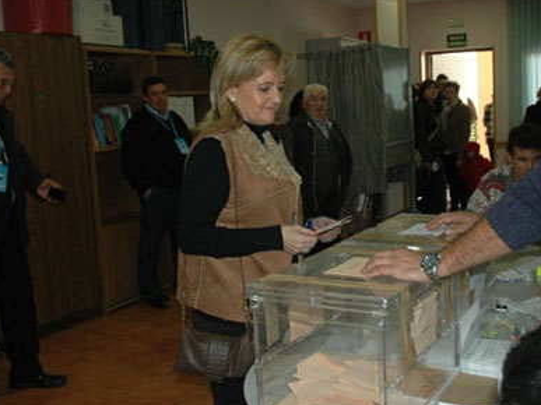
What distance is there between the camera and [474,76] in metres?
10.5

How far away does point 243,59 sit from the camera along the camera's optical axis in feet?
5.97

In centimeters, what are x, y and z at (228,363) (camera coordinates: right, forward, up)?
(-11, 172, -43)

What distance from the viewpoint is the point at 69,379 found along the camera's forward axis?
141 inches

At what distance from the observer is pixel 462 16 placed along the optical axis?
364 inches

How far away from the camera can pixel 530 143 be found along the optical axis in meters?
2.92

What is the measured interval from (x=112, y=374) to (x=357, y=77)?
13.9ft

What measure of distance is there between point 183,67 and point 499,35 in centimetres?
554

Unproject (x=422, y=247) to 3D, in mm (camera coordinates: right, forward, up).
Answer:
(390, 1624, -115)

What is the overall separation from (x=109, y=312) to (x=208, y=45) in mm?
2423

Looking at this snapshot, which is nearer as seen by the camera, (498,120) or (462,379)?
(462,379)

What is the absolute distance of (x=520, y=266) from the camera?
240 centimetres

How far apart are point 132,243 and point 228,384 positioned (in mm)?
3219

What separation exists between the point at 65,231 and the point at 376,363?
3406mm

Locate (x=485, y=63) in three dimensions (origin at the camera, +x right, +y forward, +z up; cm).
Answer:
(356, 1034, 230)

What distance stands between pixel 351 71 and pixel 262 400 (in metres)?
5.69

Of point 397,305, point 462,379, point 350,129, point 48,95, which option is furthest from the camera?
point 350,129

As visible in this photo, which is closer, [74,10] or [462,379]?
[462,379]

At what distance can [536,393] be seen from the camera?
2.12 feet

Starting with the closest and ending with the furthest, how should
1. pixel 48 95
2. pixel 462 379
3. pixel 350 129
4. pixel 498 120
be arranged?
pixel 462 379, pixel 48 95, pixel 350 129, pixel 498 120

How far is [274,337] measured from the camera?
1.43 metres

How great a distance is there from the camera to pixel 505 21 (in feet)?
29.5

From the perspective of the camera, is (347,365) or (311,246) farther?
(311,246)
